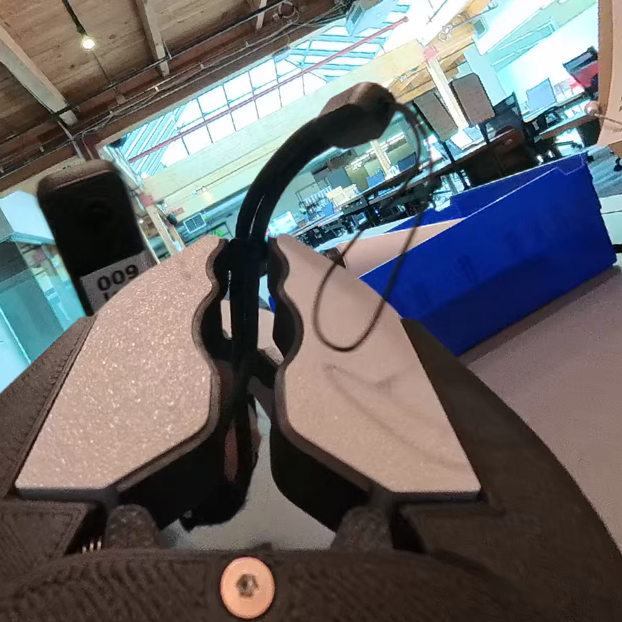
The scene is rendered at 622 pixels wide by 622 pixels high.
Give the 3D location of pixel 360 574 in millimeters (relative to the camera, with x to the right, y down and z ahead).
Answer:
(5, 29, 56)

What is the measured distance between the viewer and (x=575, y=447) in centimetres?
25.5

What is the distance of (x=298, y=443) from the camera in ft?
0.24

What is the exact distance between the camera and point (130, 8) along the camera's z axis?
388.2cm

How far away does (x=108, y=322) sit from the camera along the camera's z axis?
89 millimetres

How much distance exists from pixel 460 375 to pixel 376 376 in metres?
0.01

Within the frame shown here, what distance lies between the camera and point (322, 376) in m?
0.08

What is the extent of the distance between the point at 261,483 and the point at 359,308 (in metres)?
0.30

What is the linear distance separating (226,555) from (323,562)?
0.036ft

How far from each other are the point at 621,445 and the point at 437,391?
20.6 centimetres

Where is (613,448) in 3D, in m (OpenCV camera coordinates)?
(0.139, 0.062, 0.245)

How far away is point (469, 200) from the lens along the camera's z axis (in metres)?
0.59

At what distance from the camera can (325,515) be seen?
0.255ft

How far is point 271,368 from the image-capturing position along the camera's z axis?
158 millimetres

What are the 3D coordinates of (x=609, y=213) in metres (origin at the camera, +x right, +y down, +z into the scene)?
(0.356, -0.123, 0.604)

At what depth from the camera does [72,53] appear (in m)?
4.01
